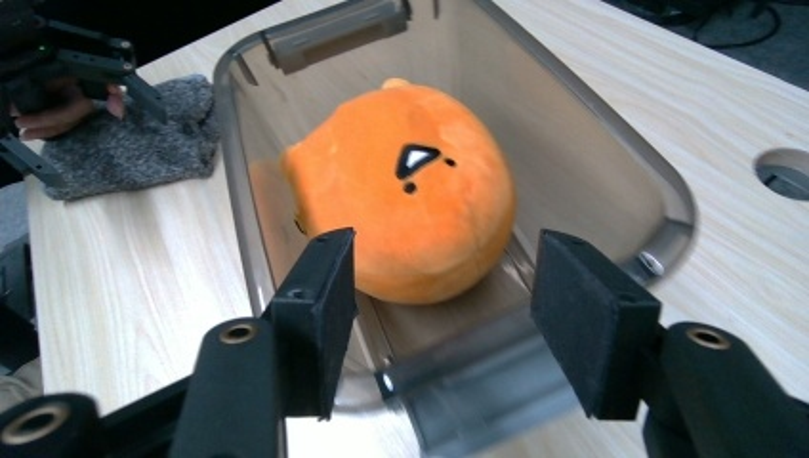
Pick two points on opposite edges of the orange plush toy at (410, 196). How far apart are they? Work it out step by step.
Actual span ≈ 13.2 cm
Endpoints: (331, 114), (485, 273)
Apparent span = sqrt((485 - 331)^2 + (273 - 114)^2) = 221 px
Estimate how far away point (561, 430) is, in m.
0.226
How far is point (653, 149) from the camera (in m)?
0.163
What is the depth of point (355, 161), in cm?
21.5
